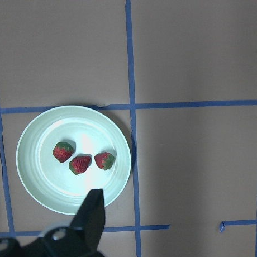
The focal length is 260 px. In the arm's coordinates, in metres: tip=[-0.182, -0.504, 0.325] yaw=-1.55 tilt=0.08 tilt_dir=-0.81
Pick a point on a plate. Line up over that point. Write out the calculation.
Plate: at (46, 184)
Going straight down, the gripper lands at: (163, 127)
Offset right in the picture ≈ -0.214 m
Offset up in the picture ≈ -0.097 m
Picture right, in the arm's axes = (cos(yaw), sin(yaw)) = (cos(-1.55), sin(-1.55)) = (0.021, -1.000)
Picture up, in the arm's axes = (-sin(yaw), cos(yaw)) = (1.000, 0.021)
Move = offset right · picture right + offset up · picture up = -0.214 · (0.021, -1.000) + (-0.097) · (1.000, 0.021) = (-0.101, 0.212) m
New position = tip + move = (-0.182, -0.504) + (-0.101, 0.212) = (-0.283, -0.292) m
Length of the move = √((-0.101)² + 0.212²) = 0.235 m
Lined up before the move (within 0.02 m)? 0.235 ≥ 0.02, so no
